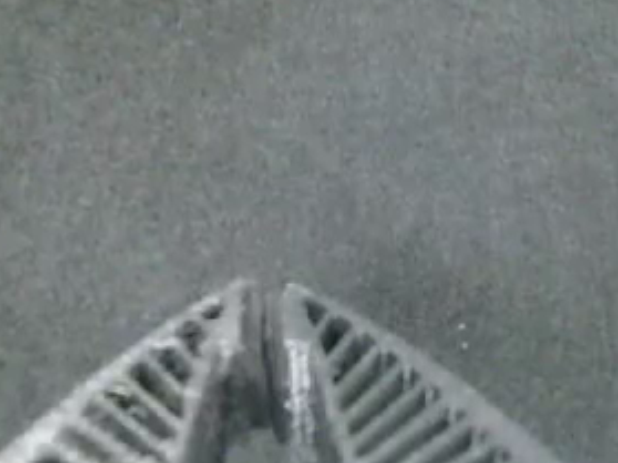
The camera sees the spot at (x=322, y=63) at a depth of nineteen centimetres.
Looking through the camera, the spot at (x=147, y=435) is about eleven centimetres away.
Seen from the camera, the spot at (x=446, y=240) lies at a depth of eighteen centimetres.
The estimated depth of the spot at (x=510, y=191) from the camera is nineteen centimetres.
The depth of the spot at (x=116, y=187) is eighteen centimetres.
In this image, the depth of the spot at (x=557, y=293) is roughly eighteen centimetres.
Relative to the camera, the spot at (x=503, y=224) sits at a depth of eighteen centimetres.
